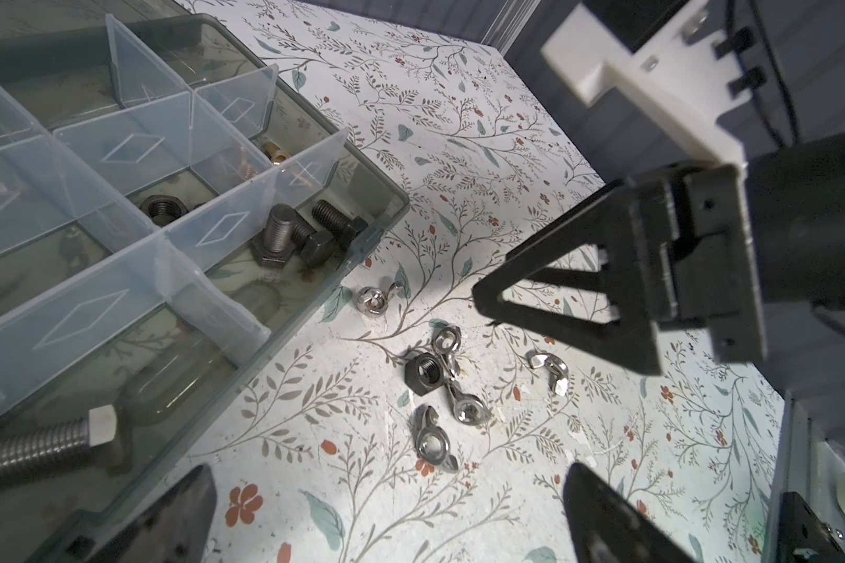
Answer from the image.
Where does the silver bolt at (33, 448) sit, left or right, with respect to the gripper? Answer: left
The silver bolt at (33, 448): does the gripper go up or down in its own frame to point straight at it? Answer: down
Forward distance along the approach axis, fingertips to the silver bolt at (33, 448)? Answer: 28 mm
